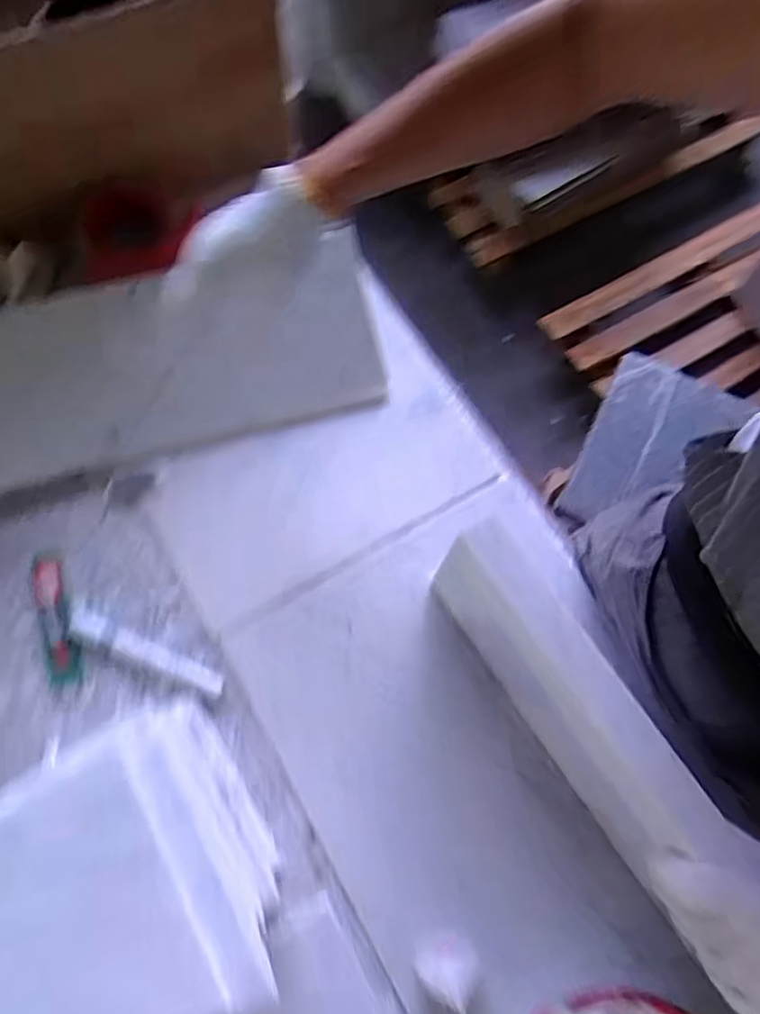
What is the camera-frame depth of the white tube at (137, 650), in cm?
52.0
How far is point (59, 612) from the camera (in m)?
0.520
